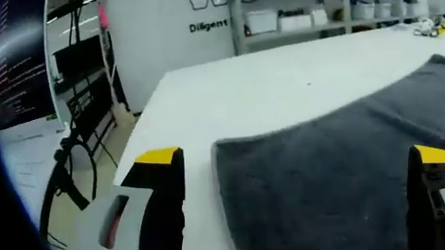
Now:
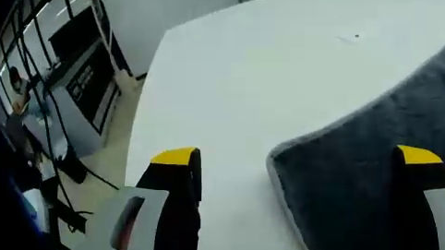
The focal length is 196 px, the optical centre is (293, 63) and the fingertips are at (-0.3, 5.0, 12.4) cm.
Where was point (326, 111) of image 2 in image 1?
[266, 128]
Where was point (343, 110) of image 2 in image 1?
[277, 127]
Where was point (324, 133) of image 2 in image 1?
[256, 139]
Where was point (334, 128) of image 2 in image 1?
[264, 137]
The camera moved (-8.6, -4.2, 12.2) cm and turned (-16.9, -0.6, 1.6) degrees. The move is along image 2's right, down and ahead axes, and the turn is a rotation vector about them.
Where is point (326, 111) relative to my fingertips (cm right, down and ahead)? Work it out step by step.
Same point in image 1: (266, 128)
Lens distortion: small
With the camera's turn undone = (266, 128) rotated by (16.9, 0.6, -1.6) degrees = (270, 69)
Shift in x = 270 - 326 = -56 px
Pixels from centre = 270 - 293 = -23 px
Depth = (focal length * move right - pixels from centre * move ahead) / shift = (196 * (-8.6) - (-23) * 12.2) / (-56) = (-1685.6 - (-280.6)) / (-56) = -1405 / (-56) = 25.1 cm
Right of the camera ~ 4.4 cm
Down from the camera ~ 6.3 cm
From the fingertips = (right, down, depth) - fingertips = (4.4, 6.3, 25.1) - (-0.3, 5.0, 12.4) = (4.7, 1.3, 12.7) cm
Between the fingers? no
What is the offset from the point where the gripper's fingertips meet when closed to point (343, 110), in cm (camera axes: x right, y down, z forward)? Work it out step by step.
Same point in image 1: (277, 127)
Lens distortion: small
With the camera's turn undone = (277, 127) rotated by (16.9, 0.6, -1.6) degrees = (281, 67)
Shift in x = 281 - 343 = -62 px
Pixels from centre = 281 - 293 = -12 px
Depth = (focal length * move right - pixels from centre * move ahead) / shift = (196 * (-8.6) - (-12) * 12.2) / (-62) = (-1685.6 - (-146.4)) / (-62) = -1539.2 / (-62) = 24.8 cm
Right of the camera ~ 6.7 cm
Down from the camera ~ 6.1 cm
From the fingertips = (right, down, depth) - fingertips = (6.7, 6.1, 24.8) - (-0.3, 5.0, 12.4) = (7.0, 1.1, 12.4) cm
Between the fingers? no
